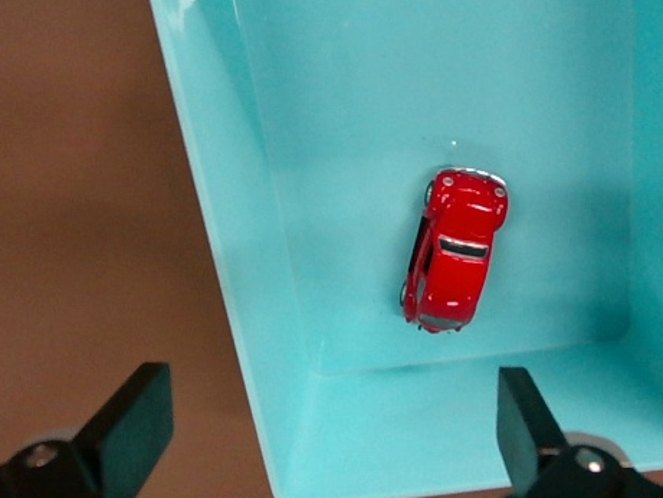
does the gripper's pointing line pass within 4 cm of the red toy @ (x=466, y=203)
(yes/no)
no
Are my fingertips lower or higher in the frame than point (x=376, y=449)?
higher
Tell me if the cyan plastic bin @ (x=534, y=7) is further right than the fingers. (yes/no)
yes
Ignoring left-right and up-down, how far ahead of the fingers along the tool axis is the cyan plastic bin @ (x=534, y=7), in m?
0.164 m
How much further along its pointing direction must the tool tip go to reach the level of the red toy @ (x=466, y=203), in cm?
16.2 cm
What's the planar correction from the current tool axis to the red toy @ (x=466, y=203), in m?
0.065 m to the right, 0.025 m up
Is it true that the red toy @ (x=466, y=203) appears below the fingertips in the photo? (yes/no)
no
